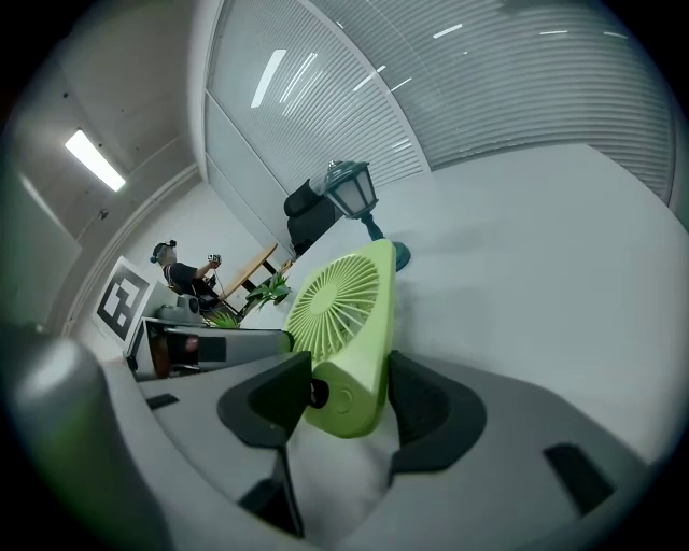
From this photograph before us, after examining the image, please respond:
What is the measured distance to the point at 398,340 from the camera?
174 millimetres

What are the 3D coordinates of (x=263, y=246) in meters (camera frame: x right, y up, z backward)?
(-1.740, 0.543, -3.075)

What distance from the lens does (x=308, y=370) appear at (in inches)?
3.62

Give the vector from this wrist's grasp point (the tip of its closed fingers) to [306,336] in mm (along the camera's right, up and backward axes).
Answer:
(-26, 3, -15)

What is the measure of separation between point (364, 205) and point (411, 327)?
16.8cm

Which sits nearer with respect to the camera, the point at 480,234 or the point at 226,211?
the point at 480,234

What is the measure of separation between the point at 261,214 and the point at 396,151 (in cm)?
193.8

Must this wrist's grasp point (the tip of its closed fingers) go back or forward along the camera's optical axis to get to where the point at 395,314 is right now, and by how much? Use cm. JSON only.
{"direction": "forward", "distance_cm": 9.6}

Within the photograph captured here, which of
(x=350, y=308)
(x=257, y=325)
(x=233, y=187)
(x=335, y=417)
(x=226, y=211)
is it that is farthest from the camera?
(x=226, y=211)

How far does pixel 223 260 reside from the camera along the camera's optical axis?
277.0 centimetres

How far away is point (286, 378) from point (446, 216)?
35.2cm

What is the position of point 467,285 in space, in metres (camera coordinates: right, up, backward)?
(0.140, -0.014, -0.167)

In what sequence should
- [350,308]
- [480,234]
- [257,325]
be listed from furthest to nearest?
[257,325], [480,234], [350,308]

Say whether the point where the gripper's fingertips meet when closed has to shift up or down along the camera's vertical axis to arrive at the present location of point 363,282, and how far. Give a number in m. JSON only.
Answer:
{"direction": "up", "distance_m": 0.047}

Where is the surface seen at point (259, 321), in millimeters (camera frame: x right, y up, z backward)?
(-258, -139, -431)

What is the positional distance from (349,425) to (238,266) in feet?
11.94

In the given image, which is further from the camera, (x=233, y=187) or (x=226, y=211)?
(x=226, y=211)

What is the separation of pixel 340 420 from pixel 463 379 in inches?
4.56

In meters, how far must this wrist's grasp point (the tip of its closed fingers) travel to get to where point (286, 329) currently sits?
0.06

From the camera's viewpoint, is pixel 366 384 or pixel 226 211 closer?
pixel 366 384

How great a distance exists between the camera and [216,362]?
90 mm

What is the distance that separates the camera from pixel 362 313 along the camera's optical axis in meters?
0.11

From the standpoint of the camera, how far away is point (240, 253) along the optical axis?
9.613 ft

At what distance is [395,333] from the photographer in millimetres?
184

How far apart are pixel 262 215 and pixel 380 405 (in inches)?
92.61

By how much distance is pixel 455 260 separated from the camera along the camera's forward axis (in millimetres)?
202

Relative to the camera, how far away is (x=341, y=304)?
0.12 m
